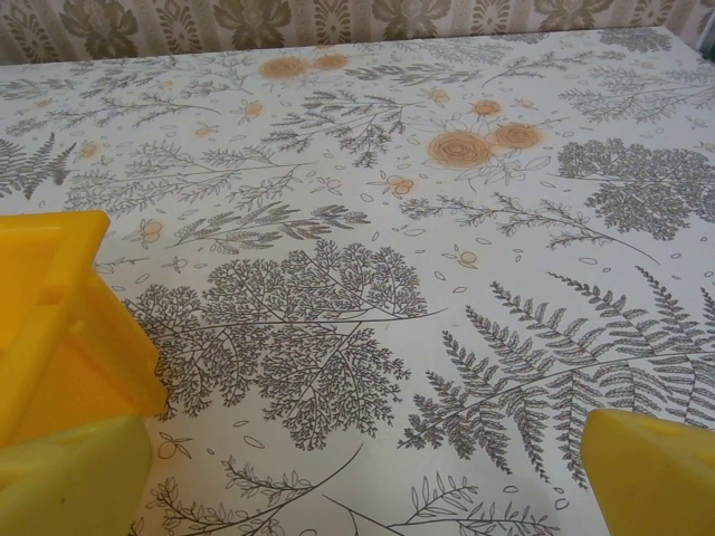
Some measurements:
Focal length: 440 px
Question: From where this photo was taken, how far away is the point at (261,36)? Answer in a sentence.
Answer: In camera coordinates, the point at (261,36) has a depth of 0.401 meters.

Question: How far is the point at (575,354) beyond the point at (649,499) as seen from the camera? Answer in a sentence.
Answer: From the camera, the point at (575,354) is more distant than the point at (649,499) by 0.109 meters.

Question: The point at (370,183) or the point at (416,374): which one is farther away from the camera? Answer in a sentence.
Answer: Between the point at (370,183) and the point at (416,374), the more distant from the lens is the point at (370,183).

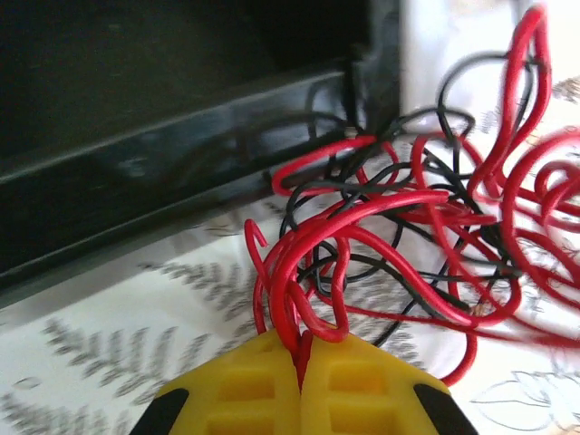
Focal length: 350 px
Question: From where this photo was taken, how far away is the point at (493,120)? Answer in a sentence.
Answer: In camera coordinates, the point at (493,120) has a depth of 0.143 meters.

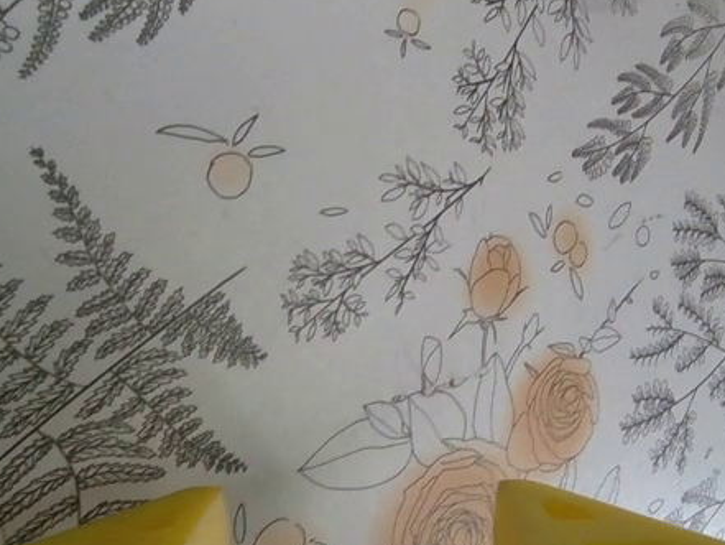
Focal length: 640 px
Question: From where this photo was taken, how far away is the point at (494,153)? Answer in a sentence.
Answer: In camera coordinates, the point at (494,153) has a depth of 0.145 meters.

